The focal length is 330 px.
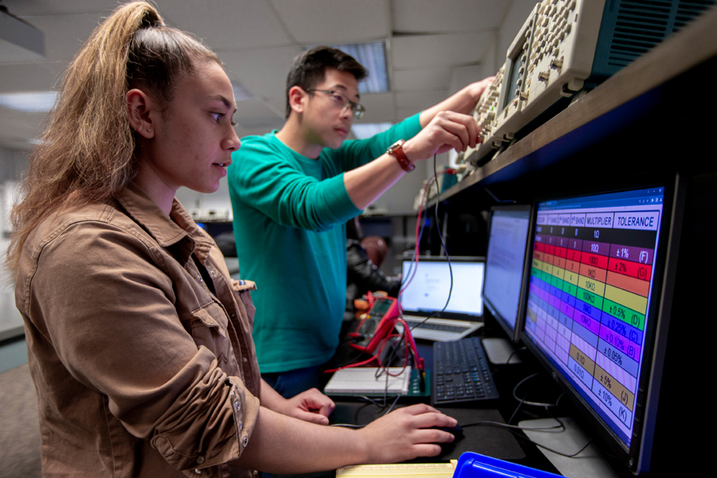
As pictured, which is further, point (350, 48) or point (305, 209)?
point (350, 48)

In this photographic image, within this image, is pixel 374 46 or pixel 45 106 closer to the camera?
pixel 45 106

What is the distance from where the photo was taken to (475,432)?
2.34ft

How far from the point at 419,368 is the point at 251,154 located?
85 centimetres

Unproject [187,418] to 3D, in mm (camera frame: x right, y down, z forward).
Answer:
(-249, 262, 488)

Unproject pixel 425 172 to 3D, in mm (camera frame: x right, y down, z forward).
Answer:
(1279, -1279, 6441)

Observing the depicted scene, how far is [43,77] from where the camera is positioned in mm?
3293

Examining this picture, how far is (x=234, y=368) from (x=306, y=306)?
17.9 inches

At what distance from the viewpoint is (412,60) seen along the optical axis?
3.19 meters

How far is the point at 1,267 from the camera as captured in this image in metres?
0.67

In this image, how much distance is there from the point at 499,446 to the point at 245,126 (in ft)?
18.1

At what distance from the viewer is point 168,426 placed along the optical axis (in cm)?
48

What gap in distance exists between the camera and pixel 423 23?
258 cm

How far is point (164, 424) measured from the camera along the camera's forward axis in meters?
0.48

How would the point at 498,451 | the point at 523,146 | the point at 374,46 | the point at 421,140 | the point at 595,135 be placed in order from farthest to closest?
the point at 374,46
the point at 421,140
the point at 498,451
the point at 523,146
the point at 595,135

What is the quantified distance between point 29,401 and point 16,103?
14.6 ft

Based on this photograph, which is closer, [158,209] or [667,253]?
[667,253]

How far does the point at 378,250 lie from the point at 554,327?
271 centimetres

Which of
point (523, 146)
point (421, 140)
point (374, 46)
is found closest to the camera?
point (523, 146)

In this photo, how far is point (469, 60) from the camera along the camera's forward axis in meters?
3.21

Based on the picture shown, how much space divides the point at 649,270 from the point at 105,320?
73 cm

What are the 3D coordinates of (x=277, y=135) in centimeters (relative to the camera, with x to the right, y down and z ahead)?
(-32, -41, 132)

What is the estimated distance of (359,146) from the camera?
1.48m
